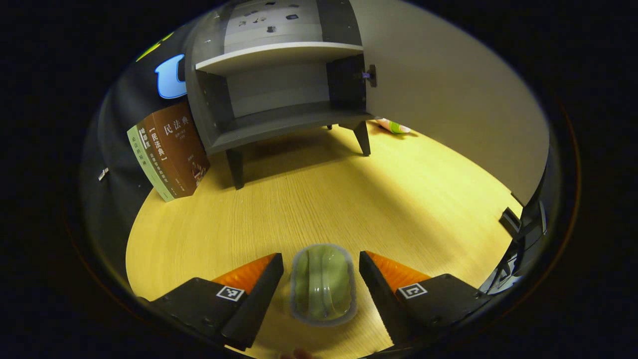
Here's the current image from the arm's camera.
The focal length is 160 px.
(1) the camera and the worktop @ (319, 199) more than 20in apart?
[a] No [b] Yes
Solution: [a]
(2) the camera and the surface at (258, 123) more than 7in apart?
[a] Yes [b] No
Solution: [a]
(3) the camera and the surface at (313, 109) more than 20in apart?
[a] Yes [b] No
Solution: [b]
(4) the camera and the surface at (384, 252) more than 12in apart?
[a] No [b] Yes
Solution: [a]
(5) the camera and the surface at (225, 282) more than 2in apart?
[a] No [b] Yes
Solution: [b]
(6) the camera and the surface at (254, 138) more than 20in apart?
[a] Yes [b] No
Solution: [b]
